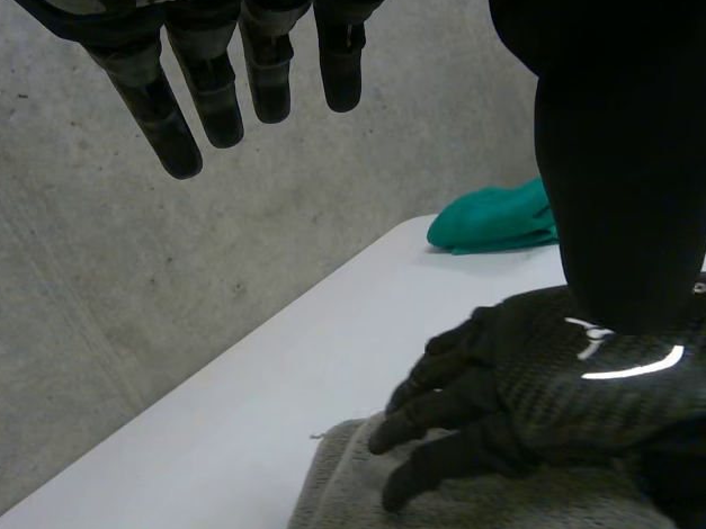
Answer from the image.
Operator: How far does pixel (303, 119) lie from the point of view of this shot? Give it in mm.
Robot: Around 823 mm.
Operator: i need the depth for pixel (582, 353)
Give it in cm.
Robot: 17.4 cm, roughly.
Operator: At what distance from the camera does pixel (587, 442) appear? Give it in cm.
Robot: Pixel (587, 442) sits about 16.0 cm away.
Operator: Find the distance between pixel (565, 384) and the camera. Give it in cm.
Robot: The depth is 16.8 cm.
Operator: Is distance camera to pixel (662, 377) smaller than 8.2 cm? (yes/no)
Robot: no
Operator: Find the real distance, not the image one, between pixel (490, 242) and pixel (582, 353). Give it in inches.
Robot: Approximately 18.4 in.
